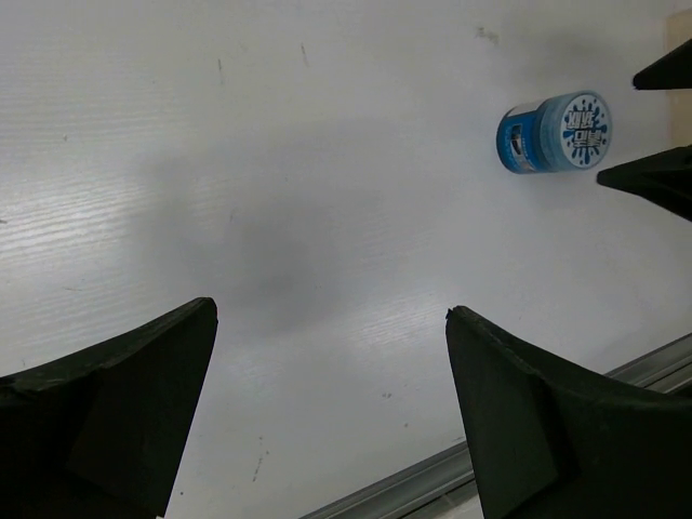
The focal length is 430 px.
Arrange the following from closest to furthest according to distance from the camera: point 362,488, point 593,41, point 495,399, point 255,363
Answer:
1. point 495,399
2. point 255,363
3. point 362,488
4. point 593,41

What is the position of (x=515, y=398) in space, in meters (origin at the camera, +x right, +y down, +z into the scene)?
(0.035, 0.028, 0.088)

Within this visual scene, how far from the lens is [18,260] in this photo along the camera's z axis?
10.50 inches

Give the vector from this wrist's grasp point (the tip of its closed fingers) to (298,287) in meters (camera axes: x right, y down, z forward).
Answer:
(-0.032, 0.002, 0.192)

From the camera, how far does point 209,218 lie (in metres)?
0.308

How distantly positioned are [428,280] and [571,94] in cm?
19.2

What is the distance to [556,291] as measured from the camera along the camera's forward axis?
45.3cm

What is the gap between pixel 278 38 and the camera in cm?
30.9

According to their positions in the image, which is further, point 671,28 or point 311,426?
point 671,28

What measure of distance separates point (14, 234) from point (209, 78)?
0.161 metres

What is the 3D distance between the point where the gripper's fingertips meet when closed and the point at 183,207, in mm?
195

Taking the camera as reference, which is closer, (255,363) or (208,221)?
(208,221)

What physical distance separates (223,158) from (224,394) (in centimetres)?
18.0

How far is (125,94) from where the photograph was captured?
0.277m

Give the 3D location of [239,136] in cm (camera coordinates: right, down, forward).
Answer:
(-7.7, -9.2, 30.8)

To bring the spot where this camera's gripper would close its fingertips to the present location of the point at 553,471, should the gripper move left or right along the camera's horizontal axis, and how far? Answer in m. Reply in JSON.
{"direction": "right", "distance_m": 0.042}

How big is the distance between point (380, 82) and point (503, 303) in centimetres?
24.3

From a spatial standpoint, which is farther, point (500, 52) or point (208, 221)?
point (500, 52)

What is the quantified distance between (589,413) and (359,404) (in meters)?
0.335

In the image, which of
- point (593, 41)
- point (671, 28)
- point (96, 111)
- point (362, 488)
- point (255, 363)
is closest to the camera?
point (96, 111)

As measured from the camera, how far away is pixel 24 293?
0.887 ft

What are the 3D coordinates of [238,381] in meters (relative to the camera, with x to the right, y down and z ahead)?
(-0.085, 0.093, 0.333)

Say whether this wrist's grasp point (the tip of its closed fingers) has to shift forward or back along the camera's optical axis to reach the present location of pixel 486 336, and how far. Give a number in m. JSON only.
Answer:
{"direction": "back", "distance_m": 0.040}

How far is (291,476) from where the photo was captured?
0.363m

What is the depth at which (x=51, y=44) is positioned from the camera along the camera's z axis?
258 millimetres

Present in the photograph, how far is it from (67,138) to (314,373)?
0.246 m

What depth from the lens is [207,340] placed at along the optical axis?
0.143m
